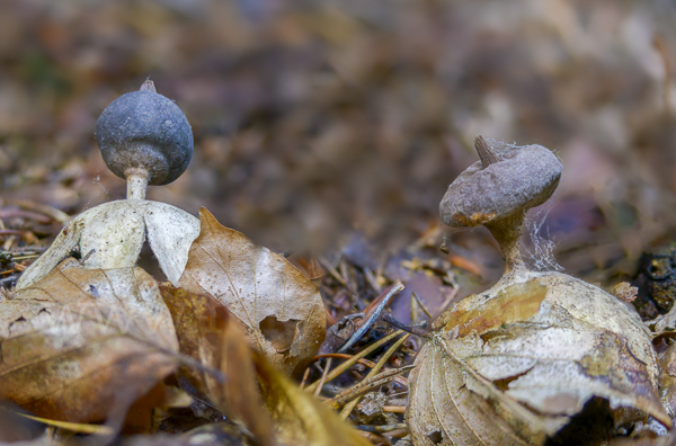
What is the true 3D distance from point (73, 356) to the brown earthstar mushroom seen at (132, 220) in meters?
0.040 m
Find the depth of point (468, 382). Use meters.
0.118 m
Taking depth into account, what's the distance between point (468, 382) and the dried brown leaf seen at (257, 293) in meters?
0.041 m
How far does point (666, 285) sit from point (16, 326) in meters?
0.138 m
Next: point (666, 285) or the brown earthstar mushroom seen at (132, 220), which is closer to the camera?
the brown earthstar mushroom seen at (132, 220)
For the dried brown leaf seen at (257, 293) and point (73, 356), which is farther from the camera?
the dried brown leaf seen at (257, 293)
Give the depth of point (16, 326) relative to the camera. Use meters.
0.110 m
